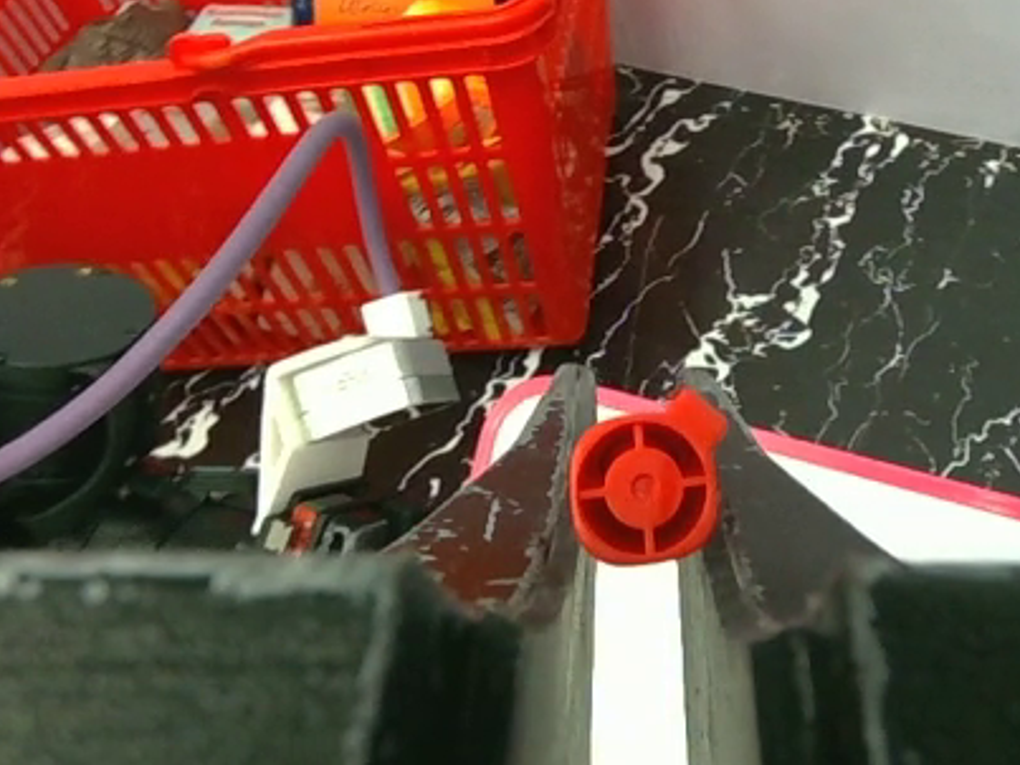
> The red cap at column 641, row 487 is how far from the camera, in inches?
4
